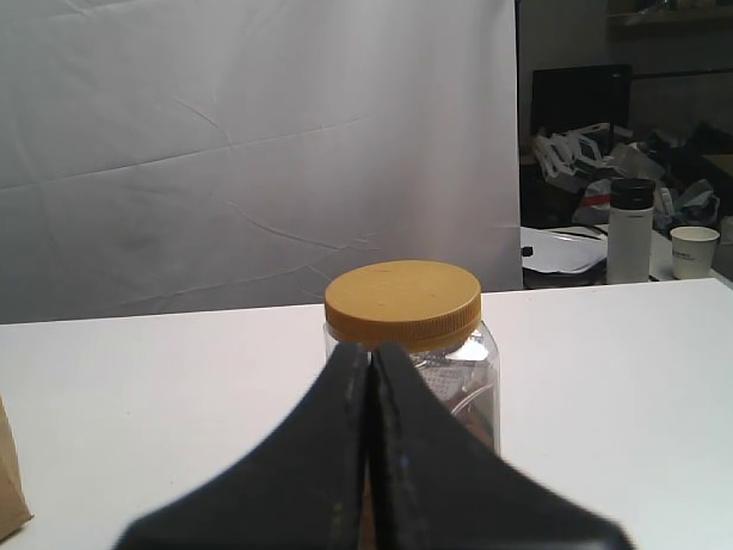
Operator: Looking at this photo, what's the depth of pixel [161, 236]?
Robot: 41.3 inches.
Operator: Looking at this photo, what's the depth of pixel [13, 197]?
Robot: 40.6 inches.
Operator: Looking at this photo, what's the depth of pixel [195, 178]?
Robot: 39.5 inches.
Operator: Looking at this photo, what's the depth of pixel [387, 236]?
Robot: 40.2 inches.
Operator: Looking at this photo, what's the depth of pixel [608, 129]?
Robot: 132.3 inches.
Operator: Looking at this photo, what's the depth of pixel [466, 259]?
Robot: 39.6 inches.
